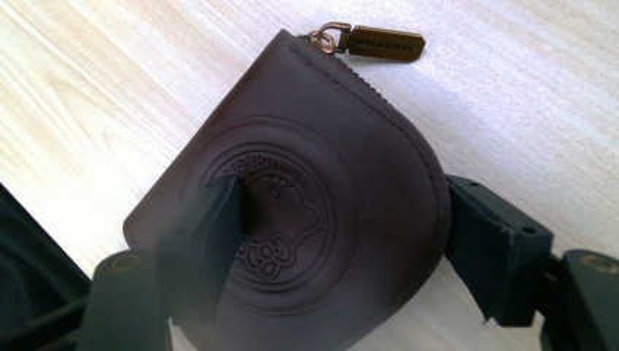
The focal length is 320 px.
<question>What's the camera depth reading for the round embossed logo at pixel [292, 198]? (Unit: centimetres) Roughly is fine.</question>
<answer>10</answer>
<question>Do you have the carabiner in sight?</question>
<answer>Nope</answer>
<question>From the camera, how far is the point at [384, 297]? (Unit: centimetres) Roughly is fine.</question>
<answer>9</answer>
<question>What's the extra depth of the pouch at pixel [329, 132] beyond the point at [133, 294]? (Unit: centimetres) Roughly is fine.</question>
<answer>4</answer>
